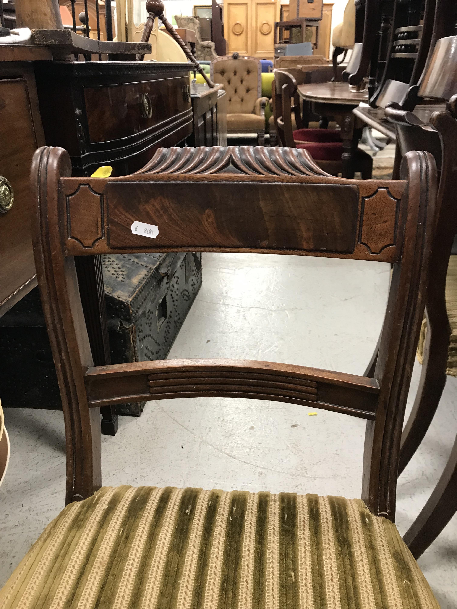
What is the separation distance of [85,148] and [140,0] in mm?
1198

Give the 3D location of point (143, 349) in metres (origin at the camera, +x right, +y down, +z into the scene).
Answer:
(-0.28, 0.15, 1.54)

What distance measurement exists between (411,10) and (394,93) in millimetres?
807

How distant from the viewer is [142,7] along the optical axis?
1946 mm

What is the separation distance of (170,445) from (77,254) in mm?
963

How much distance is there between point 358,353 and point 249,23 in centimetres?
1010

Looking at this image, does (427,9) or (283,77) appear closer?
(427,9)

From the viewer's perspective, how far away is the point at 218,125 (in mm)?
3316

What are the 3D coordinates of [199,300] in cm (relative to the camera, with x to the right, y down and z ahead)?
(-15, -2, 231)

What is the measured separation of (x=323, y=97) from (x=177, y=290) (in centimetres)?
144

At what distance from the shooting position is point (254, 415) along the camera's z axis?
1590 mm

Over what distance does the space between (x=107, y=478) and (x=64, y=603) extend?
797mm

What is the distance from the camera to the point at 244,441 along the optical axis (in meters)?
1.47

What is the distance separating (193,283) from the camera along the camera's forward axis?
2268 mm

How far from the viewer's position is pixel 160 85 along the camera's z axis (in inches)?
62.5

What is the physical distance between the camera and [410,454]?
125cm

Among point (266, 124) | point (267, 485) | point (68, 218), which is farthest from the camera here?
point (266, 124)

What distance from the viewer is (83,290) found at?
124cm

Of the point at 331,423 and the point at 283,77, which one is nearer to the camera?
the point at 331,423

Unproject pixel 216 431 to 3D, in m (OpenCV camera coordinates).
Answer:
(-0.04, 0.41, 1.51)

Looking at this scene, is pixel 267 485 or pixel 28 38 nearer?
pixel 28 38

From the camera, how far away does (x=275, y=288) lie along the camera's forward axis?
2447 millimetres

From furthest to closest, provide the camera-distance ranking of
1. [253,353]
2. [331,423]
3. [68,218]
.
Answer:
[253,353]
[331,423]
[68,218]
